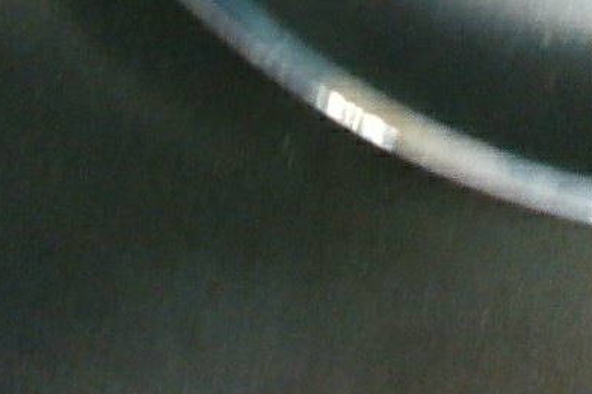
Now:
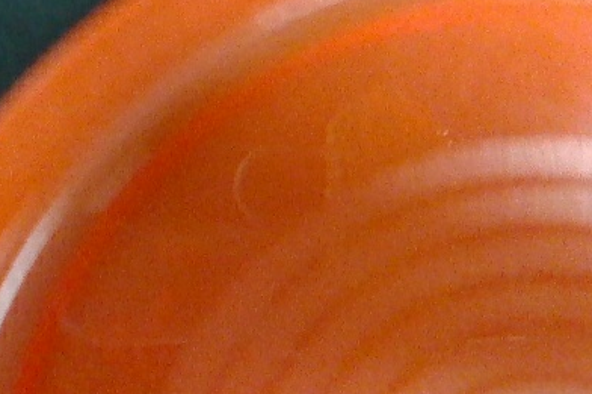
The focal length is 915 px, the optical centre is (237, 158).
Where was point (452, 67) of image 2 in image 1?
out of view
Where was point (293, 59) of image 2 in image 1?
out of view
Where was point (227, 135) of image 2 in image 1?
out of view
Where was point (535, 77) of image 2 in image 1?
out of view
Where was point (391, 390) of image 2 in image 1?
out of view
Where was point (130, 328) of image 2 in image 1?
out of view
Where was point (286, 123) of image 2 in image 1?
out of view
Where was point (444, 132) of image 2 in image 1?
out of view
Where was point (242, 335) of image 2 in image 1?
out of view
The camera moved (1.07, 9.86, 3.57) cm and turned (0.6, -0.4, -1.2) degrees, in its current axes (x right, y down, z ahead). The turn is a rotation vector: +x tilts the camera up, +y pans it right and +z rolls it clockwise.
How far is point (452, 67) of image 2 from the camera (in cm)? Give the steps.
Match in image 1: out of view, so can't triangulate
Depth ≈ 13.0 cm
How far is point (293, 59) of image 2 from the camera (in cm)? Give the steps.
Match in image 1: out of view, so can't triangulate
Depth ≈ 13.0 cm
